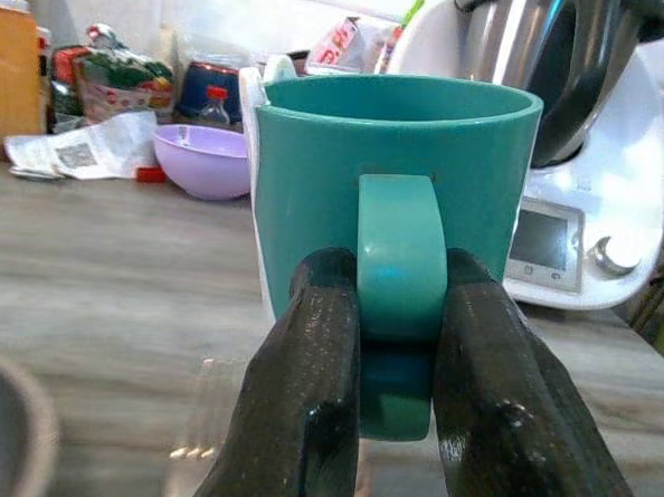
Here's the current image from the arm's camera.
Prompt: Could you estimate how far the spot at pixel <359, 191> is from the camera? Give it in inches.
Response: 3.6 in

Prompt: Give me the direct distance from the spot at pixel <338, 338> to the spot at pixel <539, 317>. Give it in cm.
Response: 39.1 cm

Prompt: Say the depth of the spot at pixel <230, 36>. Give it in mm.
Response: 631 mm

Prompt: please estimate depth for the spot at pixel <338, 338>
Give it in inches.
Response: 2.6 in

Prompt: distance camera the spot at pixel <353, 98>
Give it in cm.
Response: 17.5 cm

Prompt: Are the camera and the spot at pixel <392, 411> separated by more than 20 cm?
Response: no

